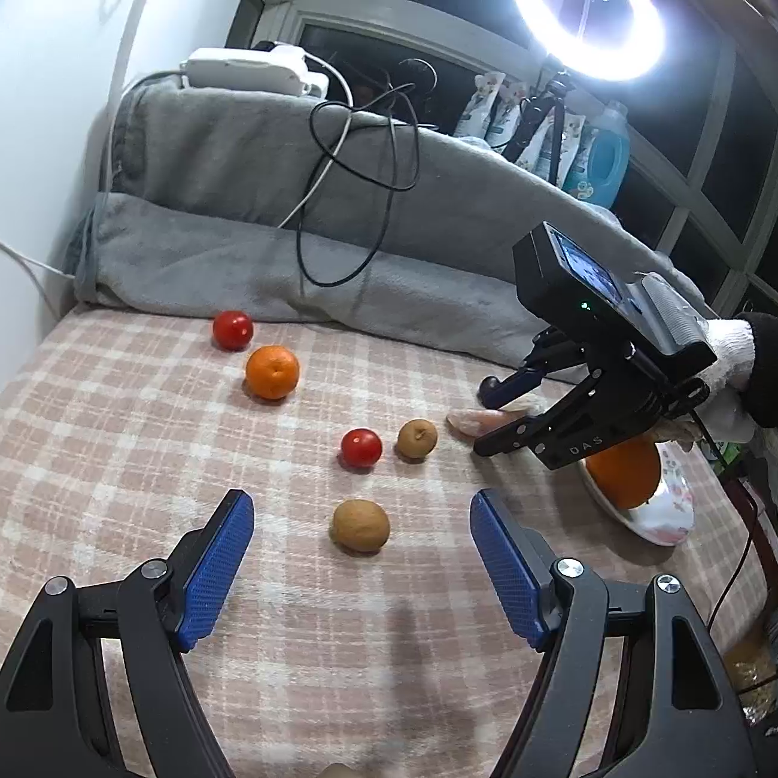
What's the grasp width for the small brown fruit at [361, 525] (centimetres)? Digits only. 2.9
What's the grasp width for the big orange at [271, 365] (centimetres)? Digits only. 3.6
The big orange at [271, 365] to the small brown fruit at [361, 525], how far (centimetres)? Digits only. 11.8
